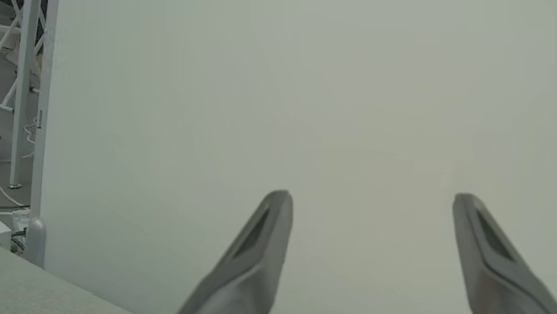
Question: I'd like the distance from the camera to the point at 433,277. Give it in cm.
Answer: 50.1 cm

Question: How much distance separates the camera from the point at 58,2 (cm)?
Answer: 75.7 cm

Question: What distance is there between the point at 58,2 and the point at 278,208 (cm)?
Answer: 79.6 cm

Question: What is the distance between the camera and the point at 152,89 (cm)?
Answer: 68.6 cm

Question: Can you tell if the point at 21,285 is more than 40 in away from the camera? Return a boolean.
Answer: false

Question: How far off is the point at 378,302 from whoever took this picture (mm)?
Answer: 544 mm

